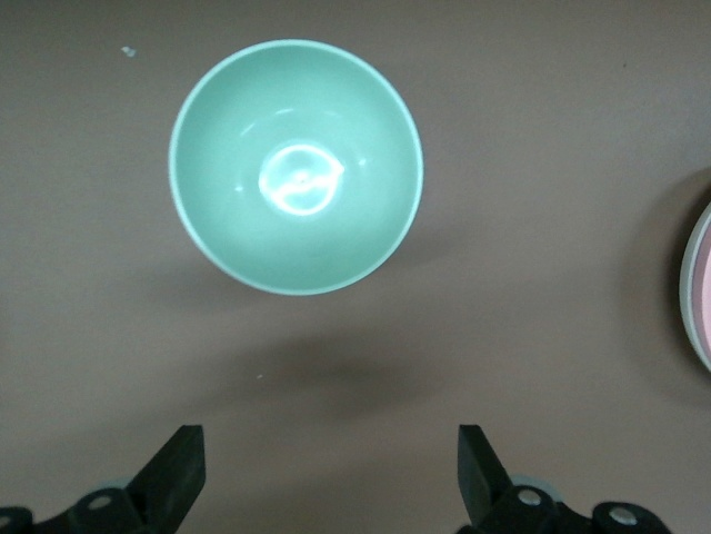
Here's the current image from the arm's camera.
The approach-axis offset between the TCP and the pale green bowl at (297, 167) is 4.7in.
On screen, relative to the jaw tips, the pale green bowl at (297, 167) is higher.
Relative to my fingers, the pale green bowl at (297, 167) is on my left.
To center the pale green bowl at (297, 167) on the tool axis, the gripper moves 1.1in left and 4.7in up.
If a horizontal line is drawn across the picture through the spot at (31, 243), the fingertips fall below it.
